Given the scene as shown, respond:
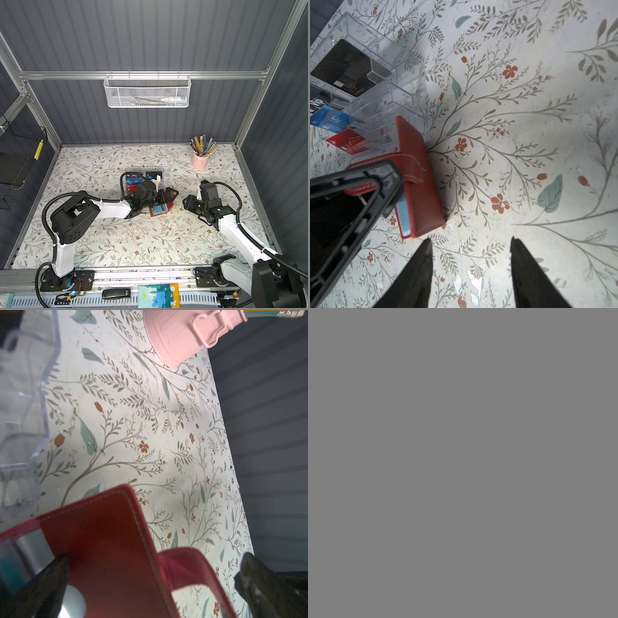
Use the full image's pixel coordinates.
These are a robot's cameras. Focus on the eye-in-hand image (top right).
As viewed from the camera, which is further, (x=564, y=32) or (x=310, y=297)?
(x=564, y=32)

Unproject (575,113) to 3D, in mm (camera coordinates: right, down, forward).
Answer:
(94, -31, 139)

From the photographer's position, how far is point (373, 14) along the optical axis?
0.34 m

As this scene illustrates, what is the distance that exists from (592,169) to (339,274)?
7.07 inches

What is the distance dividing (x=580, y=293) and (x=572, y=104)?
0.463ft

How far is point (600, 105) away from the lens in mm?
130

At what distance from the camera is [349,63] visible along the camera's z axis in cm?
19.7

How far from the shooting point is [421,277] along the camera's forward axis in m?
0.07

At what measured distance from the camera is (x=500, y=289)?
0.17m

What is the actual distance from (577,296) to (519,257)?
0.349 ft

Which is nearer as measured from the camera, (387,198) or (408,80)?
(387,198)

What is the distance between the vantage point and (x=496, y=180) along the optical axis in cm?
17.8

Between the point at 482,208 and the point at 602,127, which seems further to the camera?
the point at 482,208

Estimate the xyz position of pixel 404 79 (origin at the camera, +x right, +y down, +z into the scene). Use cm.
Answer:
(-9.2, -10.9, 27.2)

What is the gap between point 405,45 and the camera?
275 mm

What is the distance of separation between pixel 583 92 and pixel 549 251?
129 mm

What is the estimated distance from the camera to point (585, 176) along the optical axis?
0.438ft
